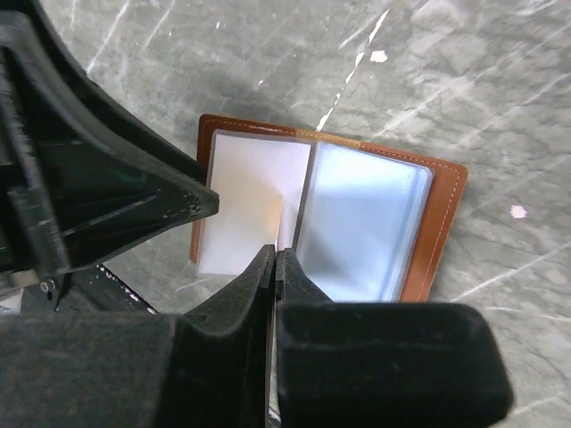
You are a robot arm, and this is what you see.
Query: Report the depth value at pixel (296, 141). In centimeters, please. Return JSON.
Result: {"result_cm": 21.1}
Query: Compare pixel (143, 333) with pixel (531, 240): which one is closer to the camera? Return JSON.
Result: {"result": "pixel (143, 333)"}
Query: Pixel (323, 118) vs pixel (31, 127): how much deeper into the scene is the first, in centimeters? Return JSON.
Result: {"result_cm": 9.8}
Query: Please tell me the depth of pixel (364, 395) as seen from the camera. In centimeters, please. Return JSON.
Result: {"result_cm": 2.9}
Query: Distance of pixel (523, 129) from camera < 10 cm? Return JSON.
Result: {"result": false}
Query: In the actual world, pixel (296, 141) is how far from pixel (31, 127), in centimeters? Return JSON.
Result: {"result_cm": 13.2}
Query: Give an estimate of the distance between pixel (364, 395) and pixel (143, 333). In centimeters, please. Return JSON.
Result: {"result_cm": 2.1}
